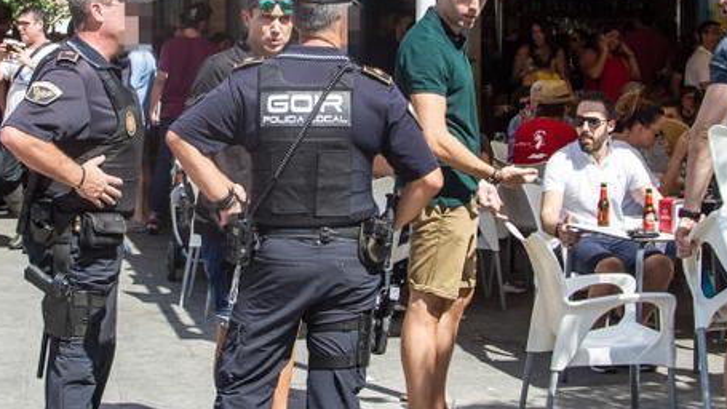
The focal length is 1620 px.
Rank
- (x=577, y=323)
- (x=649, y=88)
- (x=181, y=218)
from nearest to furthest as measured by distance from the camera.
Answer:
(x=577, y=323) → (x=181, y=218) → (x=649, y=88)

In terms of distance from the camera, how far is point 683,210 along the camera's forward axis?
5.94 m

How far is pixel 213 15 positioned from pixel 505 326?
7.82 meters

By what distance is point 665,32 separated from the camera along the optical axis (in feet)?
55.0

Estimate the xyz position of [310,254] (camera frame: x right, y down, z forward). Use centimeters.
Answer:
(-16, 16, 499)

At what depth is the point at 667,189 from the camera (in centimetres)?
728

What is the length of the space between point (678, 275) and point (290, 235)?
22.7ft

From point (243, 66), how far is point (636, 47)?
11.3 metres

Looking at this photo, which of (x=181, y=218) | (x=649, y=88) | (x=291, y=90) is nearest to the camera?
(x=291, y=90)

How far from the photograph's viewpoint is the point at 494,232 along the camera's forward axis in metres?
9.73

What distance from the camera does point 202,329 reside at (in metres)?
9.27

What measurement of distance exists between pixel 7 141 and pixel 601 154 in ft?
12.8

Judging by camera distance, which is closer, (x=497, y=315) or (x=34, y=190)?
(x=34, y=190)

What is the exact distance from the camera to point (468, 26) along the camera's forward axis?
6.39 m

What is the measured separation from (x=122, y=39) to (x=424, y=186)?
3.85 ft

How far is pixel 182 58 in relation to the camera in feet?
42.6

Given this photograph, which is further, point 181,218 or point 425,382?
point 181,218

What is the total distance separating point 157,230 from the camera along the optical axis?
1342 cm

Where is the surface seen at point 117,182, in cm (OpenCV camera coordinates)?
(-82, -7, 538)

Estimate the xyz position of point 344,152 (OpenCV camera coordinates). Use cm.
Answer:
(-6, -16, 503)

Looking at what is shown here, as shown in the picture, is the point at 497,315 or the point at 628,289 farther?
the point at 497,315

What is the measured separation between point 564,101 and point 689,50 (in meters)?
5.67

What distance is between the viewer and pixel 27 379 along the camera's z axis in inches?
309
